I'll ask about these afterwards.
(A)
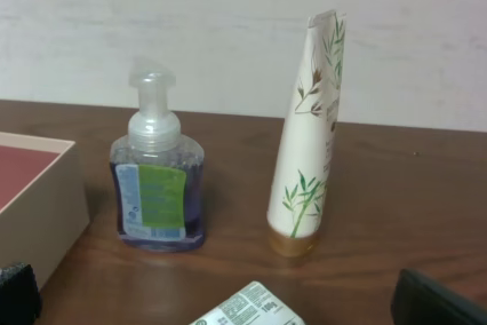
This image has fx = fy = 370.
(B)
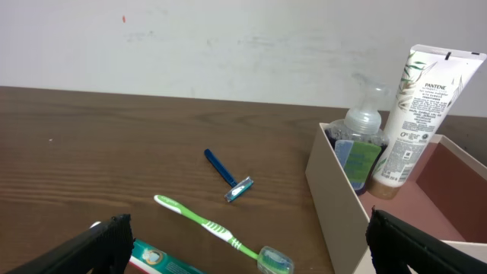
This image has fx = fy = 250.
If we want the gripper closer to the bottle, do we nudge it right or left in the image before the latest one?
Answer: left
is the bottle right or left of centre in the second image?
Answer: right
